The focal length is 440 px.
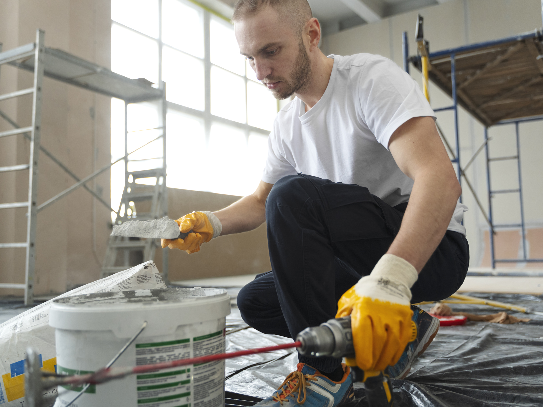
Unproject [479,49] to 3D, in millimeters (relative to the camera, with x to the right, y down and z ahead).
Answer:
(1483, -1100, 3176)

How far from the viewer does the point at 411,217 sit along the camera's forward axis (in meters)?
0.82

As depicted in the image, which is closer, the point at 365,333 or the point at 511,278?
the point at 365,333

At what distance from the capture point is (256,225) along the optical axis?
1.40 m

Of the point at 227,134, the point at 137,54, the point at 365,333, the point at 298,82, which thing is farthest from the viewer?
the point at 227,134

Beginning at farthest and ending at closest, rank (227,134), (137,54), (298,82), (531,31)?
1. (227,134)
2. (137,54)
3. (531,31)
4. (298,82)

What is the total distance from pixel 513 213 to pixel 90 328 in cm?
674

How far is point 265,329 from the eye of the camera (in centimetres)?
125

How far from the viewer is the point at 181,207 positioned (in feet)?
16.2

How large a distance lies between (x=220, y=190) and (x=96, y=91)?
7.52 feet

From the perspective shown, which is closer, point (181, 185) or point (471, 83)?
point (471, 83)

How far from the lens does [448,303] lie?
246 centimetres

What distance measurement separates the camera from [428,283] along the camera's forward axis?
1057 mm

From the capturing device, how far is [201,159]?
547cm

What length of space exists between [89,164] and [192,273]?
1739mm

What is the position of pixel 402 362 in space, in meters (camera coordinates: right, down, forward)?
(0.33, 0.40, 1.12)

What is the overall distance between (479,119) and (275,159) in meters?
4.25

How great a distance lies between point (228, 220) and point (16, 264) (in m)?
2.76

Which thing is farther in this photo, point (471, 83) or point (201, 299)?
point (471, 83)

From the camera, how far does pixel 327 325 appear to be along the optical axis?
2.14 feet

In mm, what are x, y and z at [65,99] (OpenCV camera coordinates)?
(-1809, -909, 3792)

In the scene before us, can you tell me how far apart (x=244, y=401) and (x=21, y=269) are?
117 inches

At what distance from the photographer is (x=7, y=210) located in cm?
334
